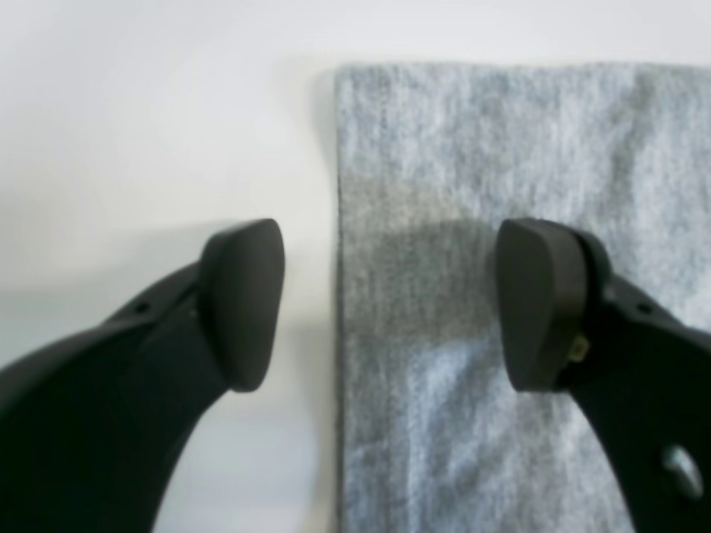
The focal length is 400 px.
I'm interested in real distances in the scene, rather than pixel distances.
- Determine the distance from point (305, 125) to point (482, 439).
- ~0.106 metres
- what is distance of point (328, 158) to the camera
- About 0.123 metres from the camera.
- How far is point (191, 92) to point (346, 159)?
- ~0.055 metres
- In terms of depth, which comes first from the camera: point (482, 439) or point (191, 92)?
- Point (482, 439) is closer to the camera.
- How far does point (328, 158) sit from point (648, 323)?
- Estimated: 0.094 metres.
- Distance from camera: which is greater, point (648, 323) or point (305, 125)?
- Point (305, 125) is further.
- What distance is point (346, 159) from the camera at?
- Maybe 0.120 metres.
